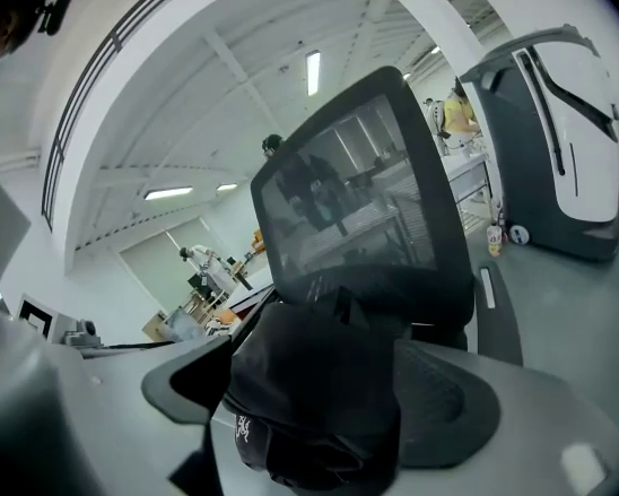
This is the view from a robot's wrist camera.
- camera-to-pixel (173,258) distance: 154.7 inches.
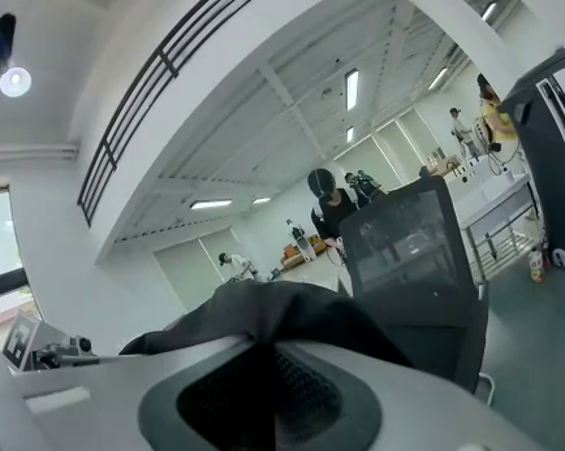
- camera-to-pixel (149,165) distance: 69.6 inches.
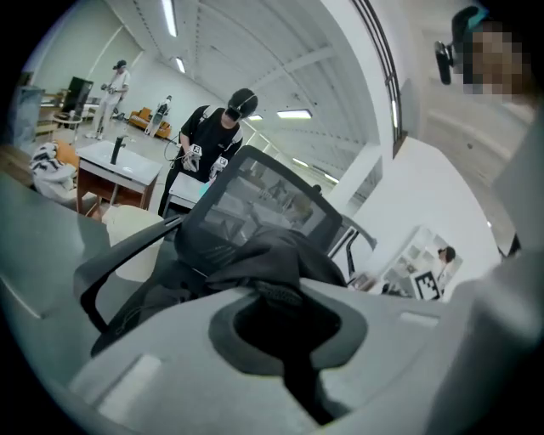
- camera-to-pixel (244,174) distance: 16.3 inches.
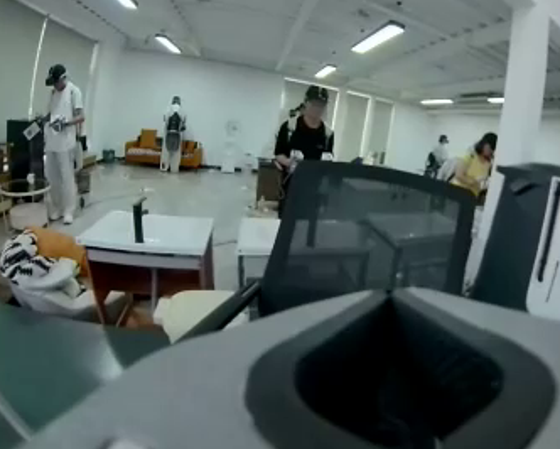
- camera-to-pixel (167,59) distance: 189.4 inches.
